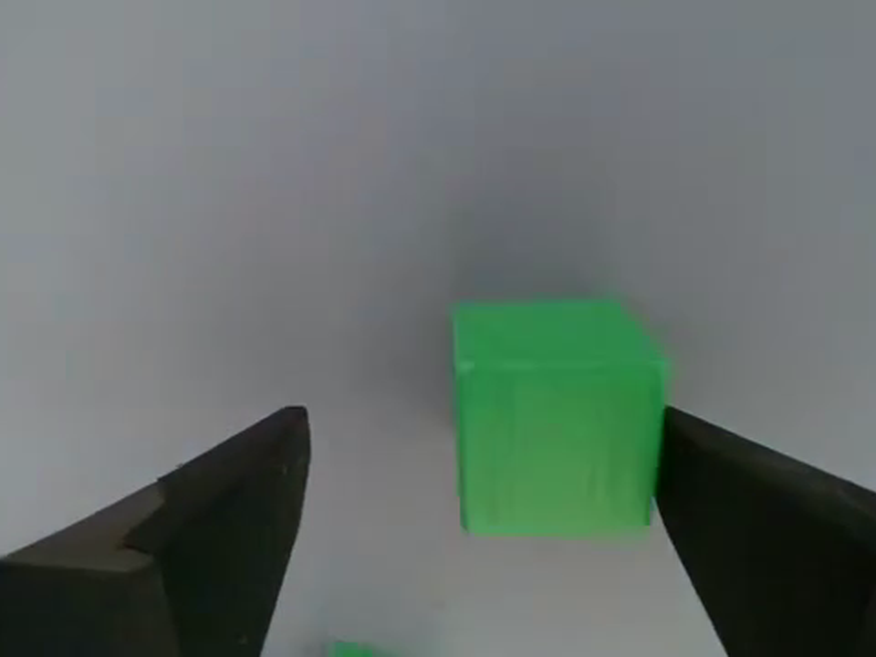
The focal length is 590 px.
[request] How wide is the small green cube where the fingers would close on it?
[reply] Roughly 0.031 metres.
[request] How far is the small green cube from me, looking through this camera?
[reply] It's roughly 0.088 metres from the lens.
